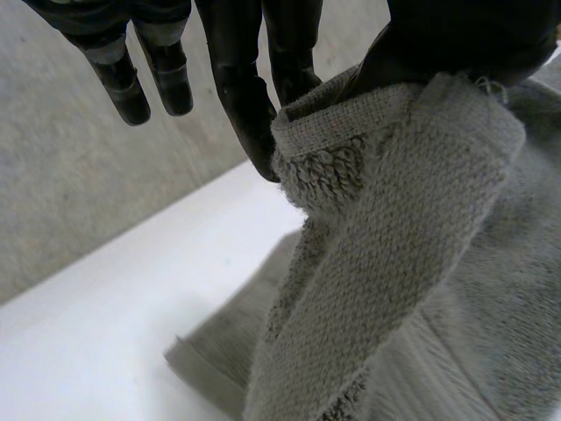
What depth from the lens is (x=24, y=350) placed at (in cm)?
37.1

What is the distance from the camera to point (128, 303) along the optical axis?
37.8 cm

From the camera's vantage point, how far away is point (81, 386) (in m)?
0.28

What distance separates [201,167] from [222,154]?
52 millimetres

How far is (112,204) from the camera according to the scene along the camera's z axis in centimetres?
58.8

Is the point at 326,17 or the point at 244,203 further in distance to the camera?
the point at 326,17

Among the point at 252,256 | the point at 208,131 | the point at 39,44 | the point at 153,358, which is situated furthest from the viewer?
the point at 208,131

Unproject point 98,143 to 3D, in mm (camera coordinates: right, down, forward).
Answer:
(-300, -115, 561)

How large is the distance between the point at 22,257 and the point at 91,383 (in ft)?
1.15

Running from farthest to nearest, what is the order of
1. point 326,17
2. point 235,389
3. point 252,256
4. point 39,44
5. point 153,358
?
1. point 326,17
2. point 39,44
3. point 252,256
4. point 153,358
5. point 235,389

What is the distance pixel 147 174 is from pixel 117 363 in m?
0.39

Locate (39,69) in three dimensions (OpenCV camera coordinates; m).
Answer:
(-0.355, -0.211, 0.501)

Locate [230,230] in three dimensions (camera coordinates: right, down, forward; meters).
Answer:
(-0.065, 0.022, 0.448)

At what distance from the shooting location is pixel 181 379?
0.25 meters

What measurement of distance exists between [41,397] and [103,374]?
0.06 m

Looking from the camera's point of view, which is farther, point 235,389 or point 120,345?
point 120,345

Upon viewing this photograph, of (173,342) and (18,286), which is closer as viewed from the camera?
(173,342)

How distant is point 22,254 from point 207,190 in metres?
0.30

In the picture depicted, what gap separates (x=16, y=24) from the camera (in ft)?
1.57

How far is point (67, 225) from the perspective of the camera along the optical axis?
555 mm

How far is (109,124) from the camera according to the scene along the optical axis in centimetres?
56.5

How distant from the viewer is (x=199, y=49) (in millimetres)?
628

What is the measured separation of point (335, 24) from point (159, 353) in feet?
2.59
